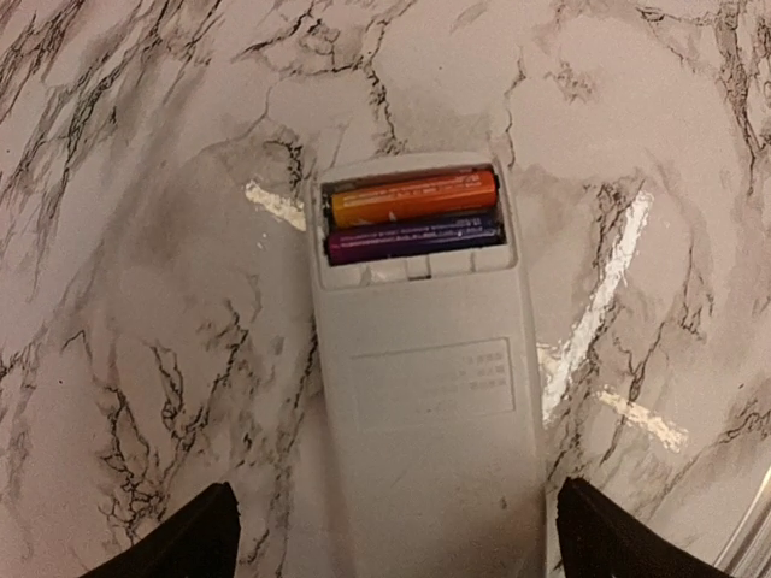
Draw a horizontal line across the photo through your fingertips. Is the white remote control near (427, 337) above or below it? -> above
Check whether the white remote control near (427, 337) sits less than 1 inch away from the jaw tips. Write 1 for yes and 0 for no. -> 0
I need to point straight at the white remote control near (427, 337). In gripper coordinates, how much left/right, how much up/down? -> right 0.3 inches, up 1.5 inches
